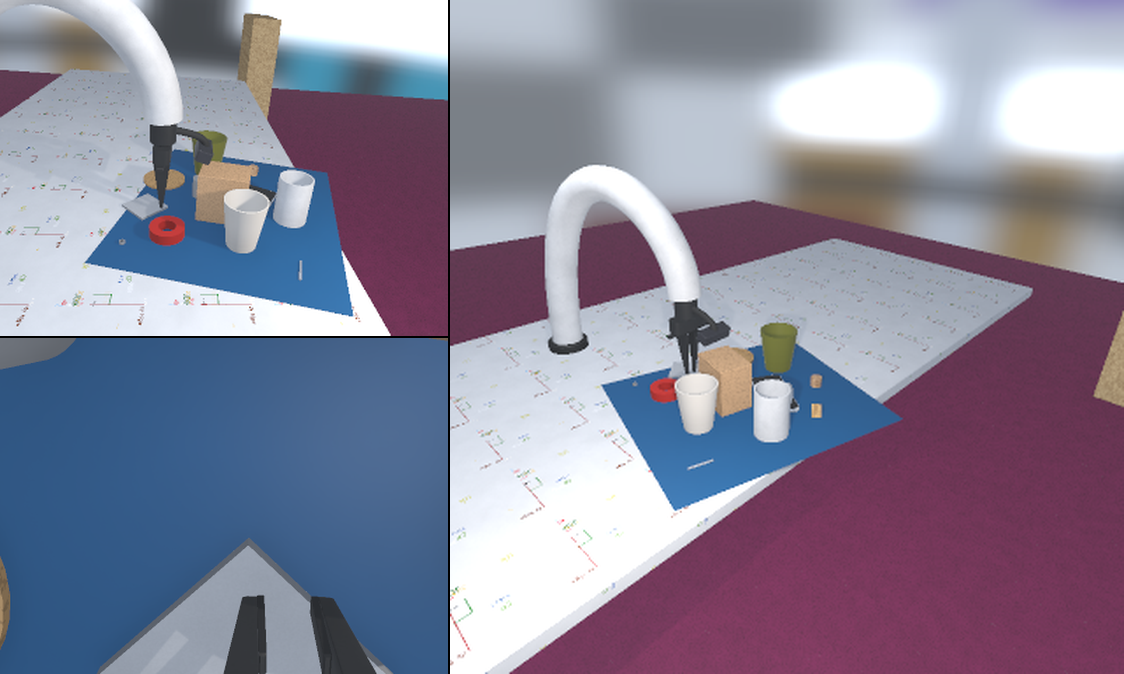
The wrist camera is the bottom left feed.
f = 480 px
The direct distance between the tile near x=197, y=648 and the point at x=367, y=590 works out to 5.2 cm.
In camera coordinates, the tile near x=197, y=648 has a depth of 14.4 cm.
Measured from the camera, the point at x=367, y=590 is 13.8 cm away.
